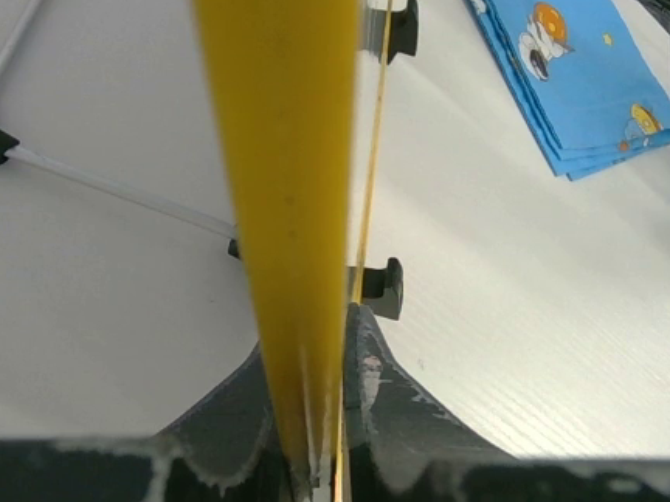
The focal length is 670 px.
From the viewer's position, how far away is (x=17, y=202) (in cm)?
21.8

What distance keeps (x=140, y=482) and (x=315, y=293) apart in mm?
30

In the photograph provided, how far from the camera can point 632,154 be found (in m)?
0.482

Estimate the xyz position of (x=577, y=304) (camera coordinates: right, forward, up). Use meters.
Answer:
(0.137, 0.381, -0.030)

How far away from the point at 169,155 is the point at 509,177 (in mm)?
210

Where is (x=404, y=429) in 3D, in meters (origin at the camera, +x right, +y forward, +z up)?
(0.008, 0.080, -0.021)

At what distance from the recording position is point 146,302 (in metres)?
0.232

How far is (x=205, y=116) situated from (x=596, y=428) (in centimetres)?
25.0

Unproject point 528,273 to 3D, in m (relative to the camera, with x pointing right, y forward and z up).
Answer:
(0.104, 0.365, -0.012)

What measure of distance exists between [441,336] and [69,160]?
17.6cm

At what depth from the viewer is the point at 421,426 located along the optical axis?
0.081 m

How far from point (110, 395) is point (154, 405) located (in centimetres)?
1.5

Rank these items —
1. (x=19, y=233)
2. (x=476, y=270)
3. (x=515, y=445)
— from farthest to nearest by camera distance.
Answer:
1. (x=476, y=270)
2. (x=515, y=445)
3. (x=19, y=233)

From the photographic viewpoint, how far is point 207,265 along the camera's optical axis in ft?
0.826

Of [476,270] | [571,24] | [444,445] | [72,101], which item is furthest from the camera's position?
[571,24]

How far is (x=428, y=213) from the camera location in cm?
33.6

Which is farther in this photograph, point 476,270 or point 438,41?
point 438,41

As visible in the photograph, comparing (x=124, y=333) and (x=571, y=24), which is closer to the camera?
(x=124, y=333)

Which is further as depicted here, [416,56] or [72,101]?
[416,56]

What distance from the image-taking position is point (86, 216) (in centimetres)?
23.0

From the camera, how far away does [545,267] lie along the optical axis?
37.6cm

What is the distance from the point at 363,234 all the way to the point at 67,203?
0.128 metres

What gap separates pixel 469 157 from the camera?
37.3 cm
